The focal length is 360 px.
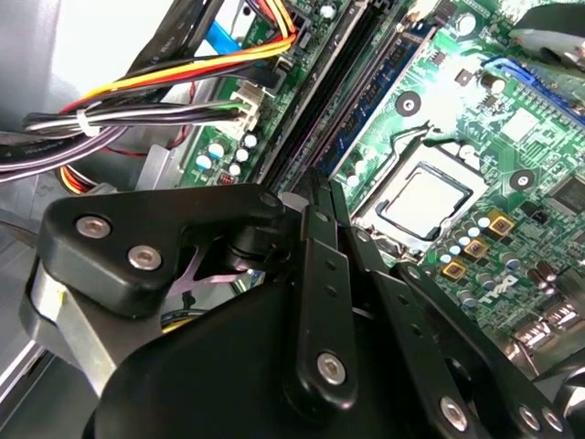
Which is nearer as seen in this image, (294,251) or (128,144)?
(294,251)

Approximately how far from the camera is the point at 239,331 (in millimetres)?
70

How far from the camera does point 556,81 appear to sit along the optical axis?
0.132m

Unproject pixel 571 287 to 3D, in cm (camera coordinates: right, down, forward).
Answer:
(16.7, 4.2, 21.3)

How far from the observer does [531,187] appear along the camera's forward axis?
19.0cm

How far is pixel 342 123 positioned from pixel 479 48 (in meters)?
0.067

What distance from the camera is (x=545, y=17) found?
0.114 m

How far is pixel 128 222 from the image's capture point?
0.078 m

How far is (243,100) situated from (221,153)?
3.7 centimetres

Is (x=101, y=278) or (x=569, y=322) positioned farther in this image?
(x=569, y=322)

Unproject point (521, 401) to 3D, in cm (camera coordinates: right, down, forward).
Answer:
(5.3, 4.2, 8.2)

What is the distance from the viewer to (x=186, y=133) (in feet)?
0.643

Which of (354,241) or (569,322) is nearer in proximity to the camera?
(354,241)

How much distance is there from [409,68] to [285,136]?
0.211 ft

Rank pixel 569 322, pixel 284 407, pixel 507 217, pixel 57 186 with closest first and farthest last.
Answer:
pixel 284 407 < pixel 57 186 < pixel 507 217 < pixel 569 322

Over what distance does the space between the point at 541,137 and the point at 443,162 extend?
48 millimetres

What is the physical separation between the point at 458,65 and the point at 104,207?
15.7 cm

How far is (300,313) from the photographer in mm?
72

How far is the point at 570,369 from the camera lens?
183 mm

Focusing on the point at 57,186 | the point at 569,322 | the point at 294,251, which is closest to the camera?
the point at 294,251

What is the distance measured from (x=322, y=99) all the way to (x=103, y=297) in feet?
0.425

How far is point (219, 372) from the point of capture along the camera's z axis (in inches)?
2.39

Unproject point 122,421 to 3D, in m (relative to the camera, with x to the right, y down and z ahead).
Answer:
(-0.023, 0.028, 0.048)
